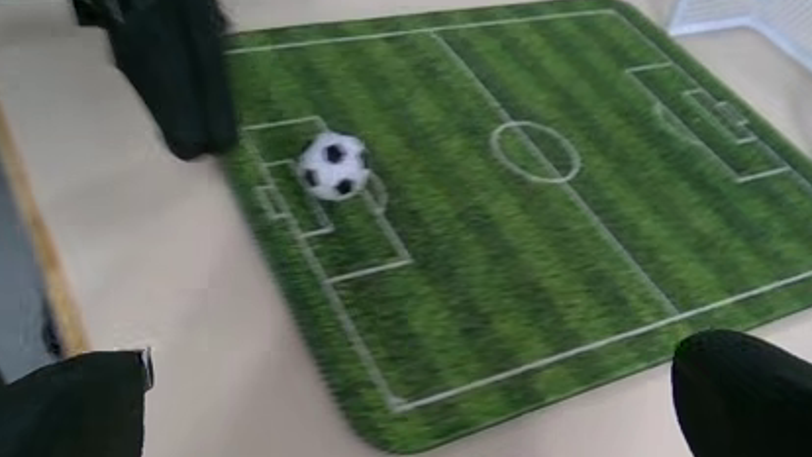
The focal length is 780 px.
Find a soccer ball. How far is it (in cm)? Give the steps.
Pixel: (332, 161)
Opposite edges: (299, 166), (367, 166)
Span in pixels = 367 - 299 = 68 px
Actual span ≈ 2.3 cm
Distance from the camera = focal length × actual span / span in pixels = 780 × 2.3 / 68 = 26.4 cm
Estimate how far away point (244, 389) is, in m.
0.216
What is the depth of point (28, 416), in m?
0.073
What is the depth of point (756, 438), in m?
0.084
